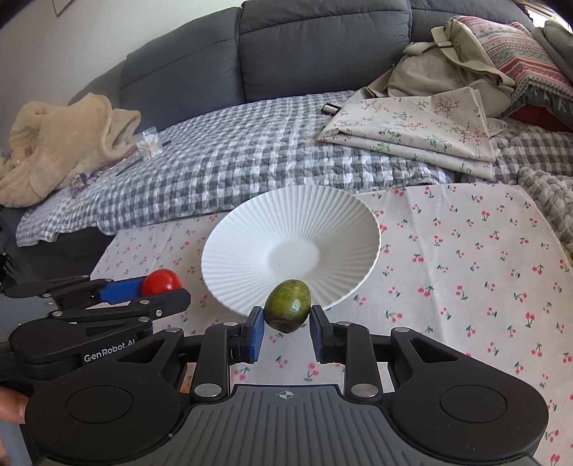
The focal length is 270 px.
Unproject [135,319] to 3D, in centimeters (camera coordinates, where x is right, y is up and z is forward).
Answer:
(-9.0, -4.2, 13.6)

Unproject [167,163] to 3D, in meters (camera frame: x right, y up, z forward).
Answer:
(-0.266, 0.187, 0.532)

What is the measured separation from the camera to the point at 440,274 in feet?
0.884

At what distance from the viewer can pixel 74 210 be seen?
625 mm

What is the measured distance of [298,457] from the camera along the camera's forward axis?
0.125 feet

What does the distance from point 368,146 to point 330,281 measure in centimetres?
24.8

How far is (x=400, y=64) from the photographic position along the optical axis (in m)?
0.546

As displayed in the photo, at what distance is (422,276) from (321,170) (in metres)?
0.226

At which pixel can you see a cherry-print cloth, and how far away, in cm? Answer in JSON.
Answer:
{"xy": [465, 269], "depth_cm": 26.0}

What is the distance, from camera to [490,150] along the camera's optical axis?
317 mm

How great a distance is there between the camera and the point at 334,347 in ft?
0.309

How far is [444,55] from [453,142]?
1.077 feet

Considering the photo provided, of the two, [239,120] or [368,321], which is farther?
[239,120]

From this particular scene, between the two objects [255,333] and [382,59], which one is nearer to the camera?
[255,333]

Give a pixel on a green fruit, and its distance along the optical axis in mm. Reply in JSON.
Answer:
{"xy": [287, 306], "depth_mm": 133}

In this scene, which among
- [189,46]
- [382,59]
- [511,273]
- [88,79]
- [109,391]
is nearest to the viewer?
[109,391]

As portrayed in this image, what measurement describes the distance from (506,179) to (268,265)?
15.97 inches

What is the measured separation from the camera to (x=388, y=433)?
0.137 ft

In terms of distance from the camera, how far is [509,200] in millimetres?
284
